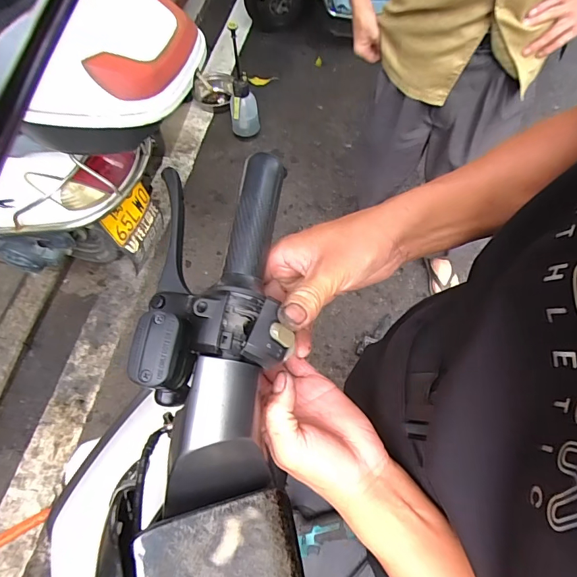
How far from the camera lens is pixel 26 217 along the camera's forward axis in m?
1.04

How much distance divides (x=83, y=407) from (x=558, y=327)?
1.41m

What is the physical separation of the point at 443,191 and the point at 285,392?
201mm

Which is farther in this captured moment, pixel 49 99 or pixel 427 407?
pixel 49 99

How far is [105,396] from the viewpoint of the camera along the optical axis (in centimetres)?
132.3

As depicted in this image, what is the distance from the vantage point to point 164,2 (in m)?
0.77

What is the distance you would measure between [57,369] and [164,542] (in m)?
1.35

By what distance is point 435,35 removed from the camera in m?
0.78

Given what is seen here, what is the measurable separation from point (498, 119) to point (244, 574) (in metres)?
0.98

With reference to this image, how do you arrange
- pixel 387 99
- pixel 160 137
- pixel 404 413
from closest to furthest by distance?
pixel 404 413 < pixel 387 99 < pixel 160 137

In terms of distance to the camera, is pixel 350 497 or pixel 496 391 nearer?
pixel 496 391

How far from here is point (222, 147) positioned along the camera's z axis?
6.050ft

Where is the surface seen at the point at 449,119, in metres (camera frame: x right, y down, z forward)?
(0.375, -0.393, 0.936)

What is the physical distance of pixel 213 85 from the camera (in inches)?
77.89

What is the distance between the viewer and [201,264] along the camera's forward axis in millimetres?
1572

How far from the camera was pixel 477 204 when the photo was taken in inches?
12.99

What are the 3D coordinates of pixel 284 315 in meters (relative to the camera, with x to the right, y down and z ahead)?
(-0.003, 0.018, 0.270)

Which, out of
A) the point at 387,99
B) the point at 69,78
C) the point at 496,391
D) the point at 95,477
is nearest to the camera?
the point at 496,391

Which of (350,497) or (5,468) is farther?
(5,468)

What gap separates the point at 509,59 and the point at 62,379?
4.969ft

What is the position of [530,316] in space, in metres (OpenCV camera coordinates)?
(0.142, 0.016, 0.236)

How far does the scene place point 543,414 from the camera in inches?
8.77

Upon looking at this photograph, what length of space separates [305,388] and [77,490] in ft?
1.49
